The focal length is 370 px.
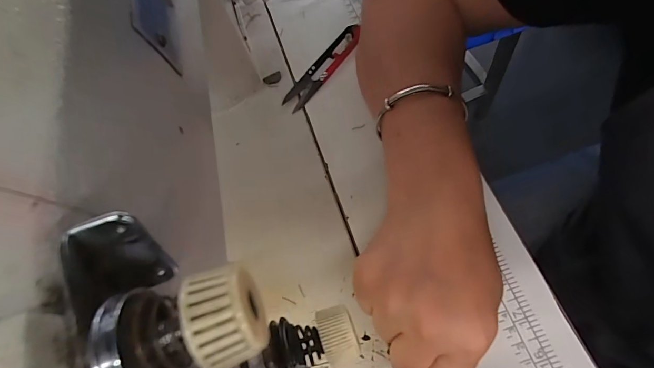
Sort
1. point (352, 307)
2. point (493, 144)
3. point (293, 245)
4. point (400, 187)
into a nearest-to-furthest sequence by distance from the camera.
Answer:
point (400, 187) < point (352, 307) < point (293, 245) < point (493, 144)

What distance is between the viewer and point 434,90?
0.246 m

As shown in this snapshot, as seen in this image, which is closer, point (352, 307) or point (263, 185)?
point (352, 307)

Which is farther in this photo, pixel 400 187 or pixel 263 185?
pixel 263 185

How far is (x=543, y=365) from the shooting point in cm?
22.7

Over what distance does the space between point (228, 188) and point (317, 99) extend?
0.113 metres

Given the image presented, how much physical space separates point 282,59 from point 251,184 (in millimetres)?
133

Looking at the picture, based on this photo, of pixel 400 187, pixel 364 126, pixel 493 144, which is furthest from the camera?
pixel 493 144

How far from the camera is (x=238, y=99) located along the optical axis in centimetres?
33.9

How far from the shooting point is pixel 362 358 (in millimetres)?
242

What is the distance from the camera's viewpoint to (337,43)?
0.356 meters

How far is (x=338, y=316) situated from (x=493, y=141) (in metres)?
0.485

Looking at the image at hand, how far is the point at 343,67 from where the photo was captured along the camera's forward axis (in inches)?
13.59

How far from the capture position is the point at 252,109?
0.339 meters

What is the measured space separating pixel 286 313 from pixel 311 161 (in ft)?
0.400

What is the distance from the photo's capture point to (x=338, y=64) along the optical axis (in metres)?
0.345

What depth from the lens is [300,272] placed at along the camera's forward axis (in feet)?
0.897

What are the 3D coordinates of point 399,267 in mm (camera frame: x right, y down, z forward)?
(38, 44, 195)

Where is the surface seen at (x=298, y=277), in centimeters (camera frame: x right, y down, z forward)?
(-2.1, 6.8, 27.2)

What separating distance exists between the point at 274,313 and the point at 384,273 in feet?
0.335

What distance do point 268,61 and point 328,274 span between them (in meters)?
0.213

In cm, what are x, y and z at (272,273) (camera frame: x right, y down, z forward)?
(-4.0, 6.6, 27.5)

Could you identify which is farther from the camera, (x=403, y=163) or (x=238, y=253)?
(x=238, y=253)
